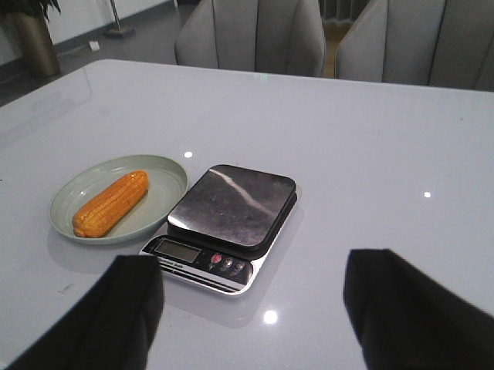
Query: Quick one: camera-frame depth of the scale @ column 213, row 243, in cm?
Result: 45.0
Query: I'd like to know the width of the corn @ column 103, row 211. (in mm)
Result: 44
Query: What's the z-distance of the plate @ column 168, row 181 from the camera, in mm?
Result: 596
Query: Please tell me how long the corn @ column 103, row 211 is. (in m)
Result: 0.130
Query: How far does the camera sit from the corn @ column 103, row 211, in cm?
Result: 50.1
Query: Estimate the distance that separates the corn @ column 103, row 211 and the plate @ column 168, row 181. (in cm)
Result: 12.2
